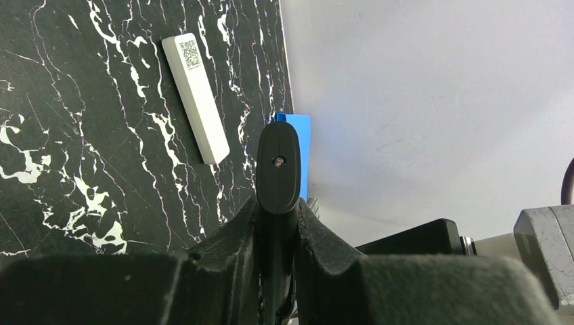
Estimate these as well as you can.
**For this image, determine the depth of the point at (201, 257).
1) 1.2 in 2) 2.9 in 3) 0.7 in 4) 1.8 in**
2

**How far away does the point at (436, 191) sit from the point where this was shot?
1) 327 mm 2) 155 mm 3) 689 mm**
3

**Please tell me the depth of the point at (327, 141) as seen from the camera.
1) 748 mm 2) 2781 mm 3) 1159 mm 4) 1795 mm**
1

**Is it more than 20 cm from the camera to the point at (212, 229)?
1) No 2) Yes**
2

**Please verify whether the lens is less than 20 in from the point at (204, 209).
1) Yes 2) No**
1

